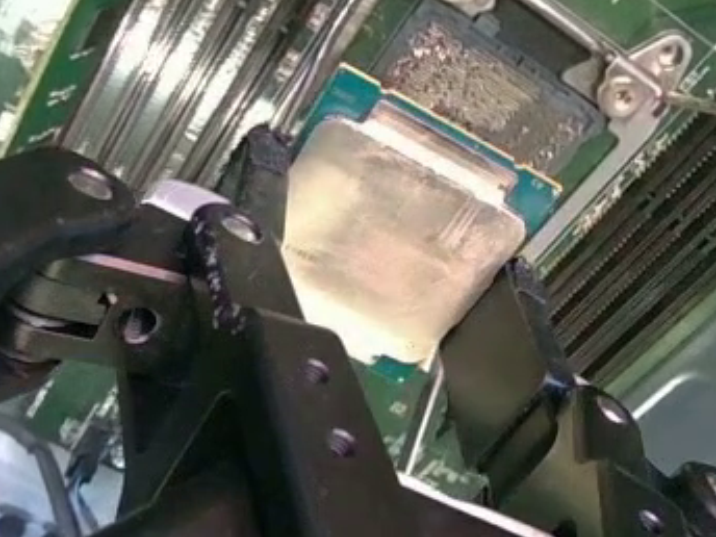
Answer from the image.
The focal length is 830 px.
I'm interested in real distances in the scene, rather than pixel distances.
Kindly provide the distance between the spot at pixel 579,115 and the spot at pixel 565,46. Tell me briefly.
It comes to 1.6 cm.
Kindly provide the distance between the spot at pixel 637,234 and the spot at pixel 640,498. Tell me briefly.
It comes to 12.2 cm.
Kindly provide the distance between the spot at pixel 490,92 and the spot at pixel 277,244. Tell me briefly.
It comes to 9.0 cm.
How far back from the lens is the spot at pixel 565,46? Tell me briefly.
Close to 18.2 cm.
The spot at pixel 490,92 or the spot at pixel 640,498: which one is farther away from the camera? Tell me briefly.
The spot at pixel 490,92 is further away.
